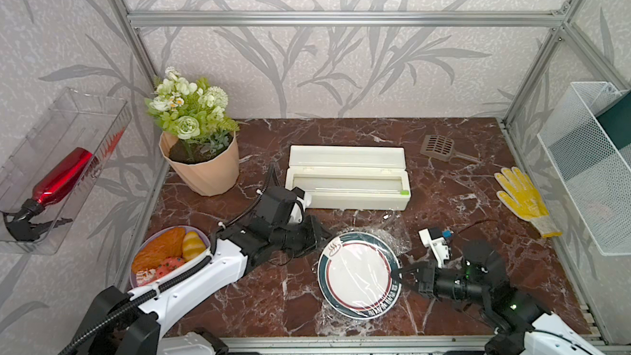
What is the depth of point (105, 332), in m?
0.462
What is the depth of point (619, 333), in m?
0.818
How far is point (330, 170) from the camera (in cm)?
100.2
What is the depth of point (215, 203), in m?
1.025
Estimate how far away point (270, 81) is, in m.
1.155
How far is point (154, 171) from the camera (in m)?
1.154
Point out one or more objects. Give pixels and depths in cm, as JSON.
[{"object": "dark green card", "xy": [629, 117], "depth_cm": 74.2}, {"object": "white green artificial flowers", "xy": [190, 113], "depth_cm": 85.6}, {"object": "yellow work glove", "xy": [523, 199], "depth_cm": 102.4}, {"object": "red spray bottle", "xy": [71, 170], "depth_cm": 65.5}, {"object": "beige flower pot", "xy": [217, 175], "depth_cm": 91.7}, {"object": "brown slotted spatula", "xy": [441, 148], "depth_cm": 112.2}]
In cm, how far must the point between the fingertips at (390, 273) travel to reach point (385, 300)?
5.7
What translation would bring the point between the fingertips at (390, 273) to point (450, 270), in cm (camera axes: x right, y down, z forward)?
10.7, -2.7, -6.2
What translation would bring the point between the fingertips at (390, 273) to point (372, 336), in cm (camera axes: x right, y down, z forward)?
-3.4, 15.7, 4.1
